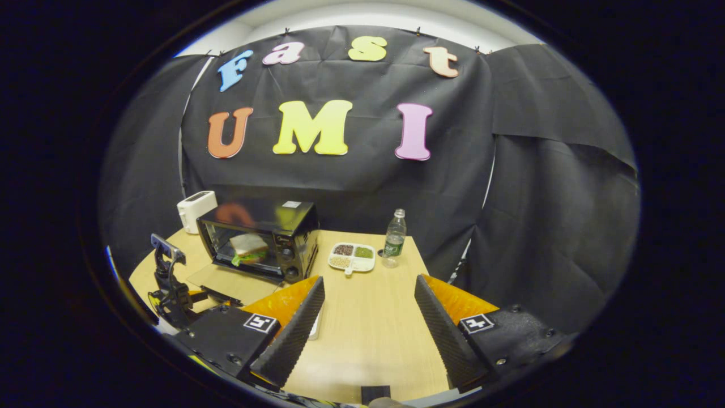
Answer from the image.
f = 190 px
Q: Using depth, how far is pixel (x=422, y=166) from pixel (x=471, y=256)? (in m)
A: Looks like 0.653 meters.
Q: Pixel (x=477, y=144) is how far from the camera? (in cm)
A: The camera is 73.9 centimeters from pixel (x=477, y=144).
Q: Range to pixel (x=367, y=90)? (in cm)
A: 68.5 centimeters.
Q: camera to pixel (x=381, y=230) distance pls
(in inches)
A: Its depth is about 35.1 inches.
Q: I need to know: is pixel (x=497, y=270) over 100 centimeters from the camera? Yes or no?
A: no
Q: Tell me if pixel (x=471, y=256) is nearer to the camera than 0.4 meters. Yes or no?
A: no
